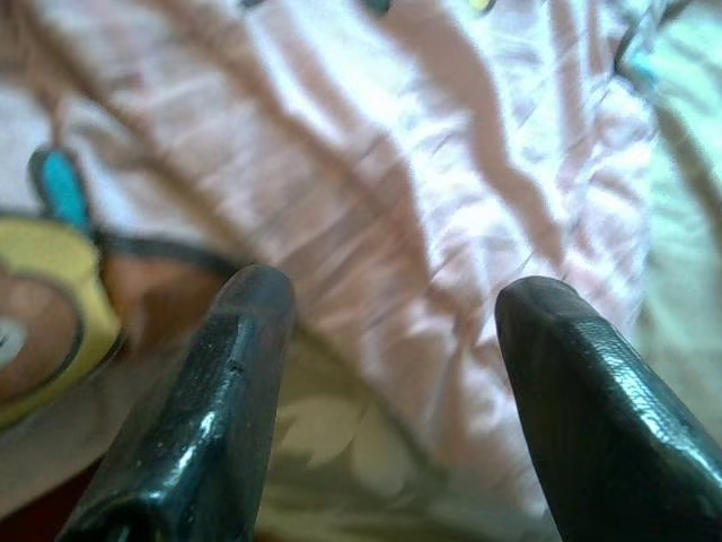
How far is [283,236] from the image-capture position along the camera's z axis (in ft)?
0.617

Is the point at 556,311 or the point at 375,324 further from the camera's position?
the point at 375,324

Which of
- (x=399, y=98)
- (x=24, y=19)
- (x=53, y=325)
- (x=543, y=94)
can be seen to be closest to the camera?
(x=53, y=325)

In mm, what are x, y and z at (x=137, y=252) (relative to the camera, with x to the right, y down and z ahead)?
(-82, -7, 166)

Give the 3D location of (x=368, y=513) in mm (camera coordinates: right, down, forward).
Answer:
(4, 139, 260)

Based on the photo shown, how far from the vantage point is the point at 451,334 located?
199 mm

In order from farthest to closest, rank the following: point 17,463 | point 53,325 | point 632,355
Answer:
point 17,463 → point 53,325 → point 632,355

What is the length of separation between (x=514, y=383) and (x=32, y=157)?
0.172m

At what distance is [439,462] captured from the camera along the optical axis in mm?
205

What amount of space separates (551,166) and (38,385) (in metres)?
0.254

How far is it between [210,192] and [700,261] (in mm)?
257

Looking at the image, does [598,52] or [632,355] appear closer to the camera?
[632,355]

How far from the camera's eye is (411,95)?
243 mm

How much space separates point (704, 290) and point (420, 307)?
163 mm

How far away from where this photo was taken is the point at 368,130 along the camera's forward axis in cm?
20.1

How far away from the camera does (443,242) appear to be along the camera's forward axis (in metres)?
0.204

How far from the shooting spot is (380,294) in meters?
0.198

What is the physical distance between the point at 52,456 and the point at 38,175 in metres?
0.121

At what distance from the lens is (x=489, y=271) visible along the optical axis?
0.209m

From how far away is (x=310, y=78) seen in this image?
20.5cm

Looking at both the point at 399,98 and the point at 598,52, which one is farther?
the point at 598,52

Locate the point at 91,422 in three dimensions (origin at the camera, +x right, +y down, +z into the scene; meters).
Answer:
(-0.116, 0.066, 0.195)

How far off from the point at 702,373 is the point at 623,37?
234mm
